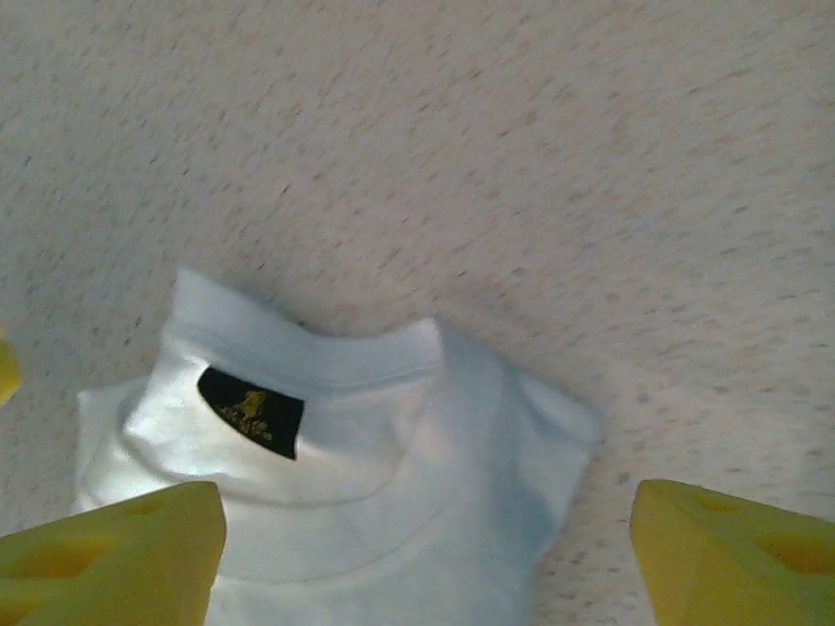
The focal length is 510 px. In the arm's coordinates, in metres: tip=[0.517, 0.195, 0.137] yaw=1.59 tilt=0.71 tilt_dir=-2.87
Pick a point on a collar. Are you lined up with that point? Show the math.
Collar: pixel (393, 483)
Where the gripper would land, going straight down: (485, 470)
Gap right in the image ≈ -0.035 m
Gap up in the image ≈ -0.004 m
Image right, in the arm's axes = (cos(yaw), sin(yaw)) = (cos(1.59), sin(1.59)) = (-0.019, 1.000)
Image up, in the arm's axes = (-sin(yaw), cos(yaw)) = (-1.000, -0.019)
Move = gap right * image right + gap up * image up = -0.035 * (-0.019, 1.000) + (-0.004) * (-1.000, -0.019) = (0.005, -0.035) m
New position = tip + move = (0.517, 0.195) + (0.005, -0.035) = (0.522, 0.160) m
Distance to move = sqrt(0.005^2 + (-0.035)^2) = 0.035 m
Lined up (within 0.02 m)? 0.035 >= 0.02, so no
